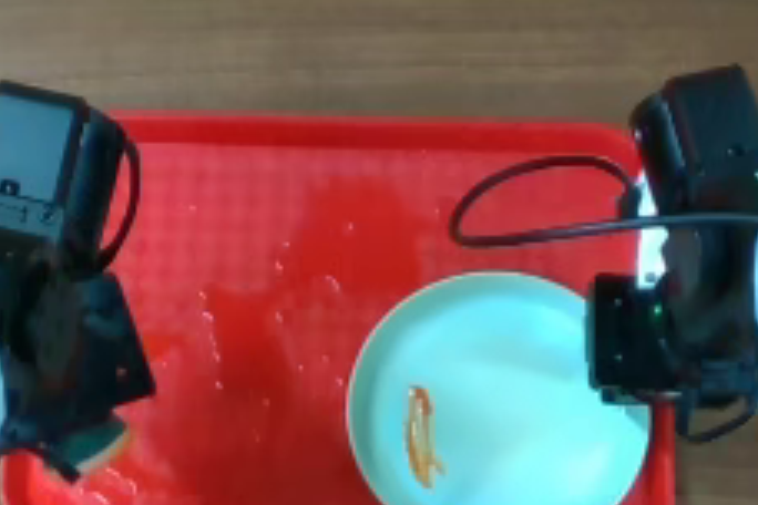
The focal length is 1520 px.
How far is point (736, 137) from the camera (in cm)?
72.2
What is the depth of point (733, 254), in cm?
66.4
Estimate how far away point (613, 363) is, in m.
0.82
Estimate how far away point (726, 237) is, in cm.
65.9
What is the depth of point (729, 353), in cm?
78.0
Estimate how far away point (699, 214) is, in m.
0.67
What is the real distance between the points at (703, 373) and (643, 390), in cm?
3.4
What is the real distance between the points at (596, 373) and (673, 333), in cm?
5.3
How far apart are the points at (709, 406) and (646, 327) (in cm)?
6.9
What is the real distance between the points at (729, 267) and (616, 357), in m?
0.16
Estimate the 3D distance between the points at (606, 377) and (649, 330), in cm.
3.4
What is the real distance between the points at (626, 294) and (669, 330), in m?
0.06
